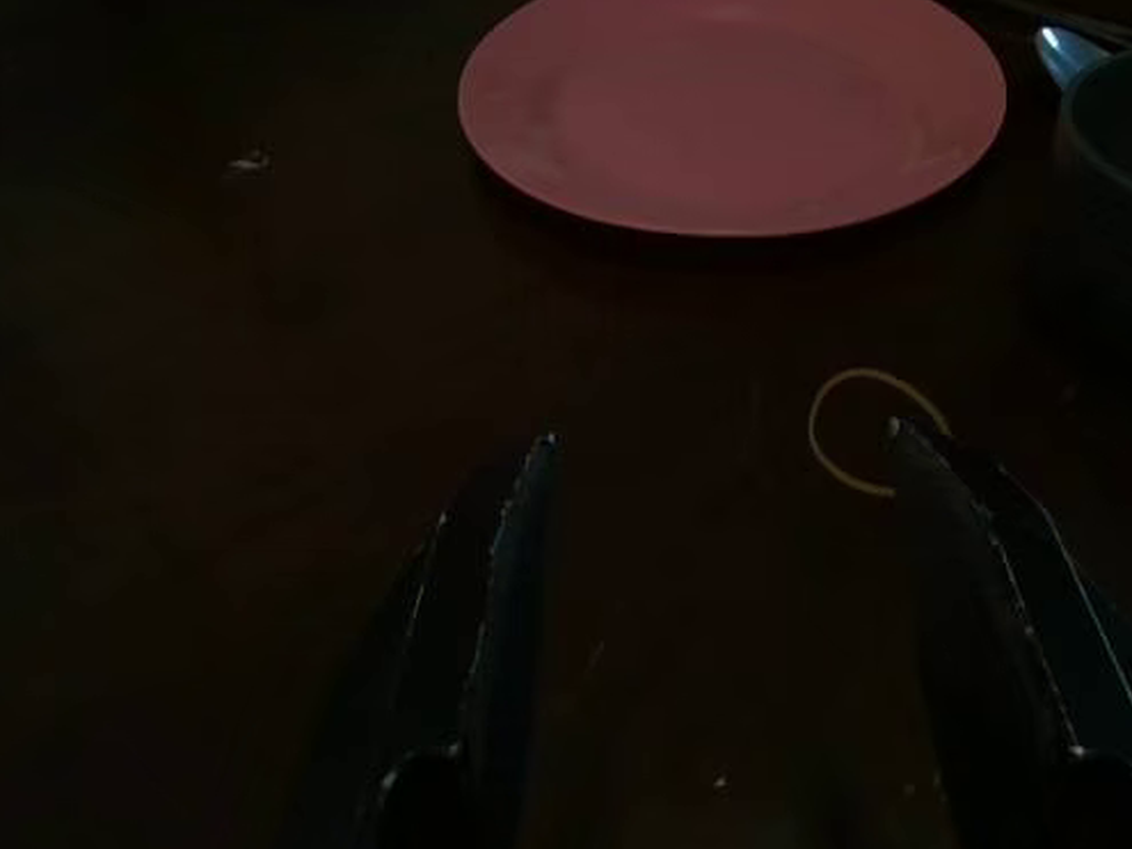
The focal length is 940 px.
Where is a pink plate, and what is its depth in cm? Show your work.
Position in the image: (703, 97)
Edges: (460, 96), (1005, 96)
Apparent span = 1005 - 460 = 545 px
Real span ~ 20.5 cm
Distance from the camera = focal length * real span / apparent span = 940 * 20.5 / 545 = 35.4 cm
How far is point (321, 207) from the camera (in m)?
0.330
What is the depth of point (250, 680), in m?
0.205
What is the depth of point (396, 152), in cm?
35.3
